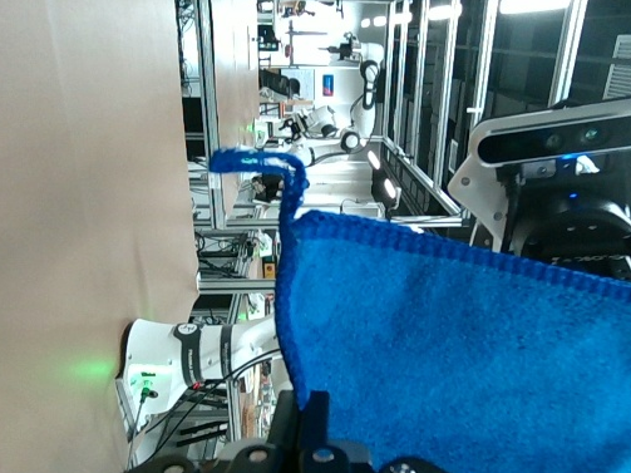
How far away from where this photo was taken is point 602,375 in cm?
16.4

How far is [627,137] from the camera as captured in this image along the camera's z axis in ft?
0.795

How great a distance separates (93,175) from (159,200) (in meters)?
0.404

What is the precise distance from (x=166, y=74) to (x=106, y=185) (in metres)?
0.568

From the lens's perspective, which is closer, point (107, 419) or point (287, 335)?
point (287, 335)

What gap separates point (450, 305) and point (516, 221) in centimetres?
13.9

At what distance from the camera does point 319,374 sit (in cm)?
16.2

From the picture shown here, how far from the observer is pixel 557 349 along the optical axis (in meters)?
0.164

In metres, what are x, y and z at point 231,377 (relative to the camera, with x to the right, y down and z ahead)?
(-0.182, 0.304, 1.049)

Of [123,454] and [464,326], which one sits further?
[123,454]

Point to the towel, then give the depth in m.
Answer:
[478,387], 0.164 m

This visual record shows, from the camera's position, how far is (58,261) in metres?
0.715

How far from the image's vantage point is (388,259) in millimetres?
168

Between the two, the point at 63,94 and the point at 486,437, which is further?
the point at 63,94

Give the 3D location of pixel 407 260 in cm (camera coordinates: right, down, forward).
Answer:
(3.2, 0.8, 16.9)

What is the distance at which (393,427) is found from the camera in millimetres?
163

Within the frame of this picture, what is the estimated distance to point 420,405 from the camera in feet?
0.537

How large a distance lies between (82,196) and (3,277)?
250 mm
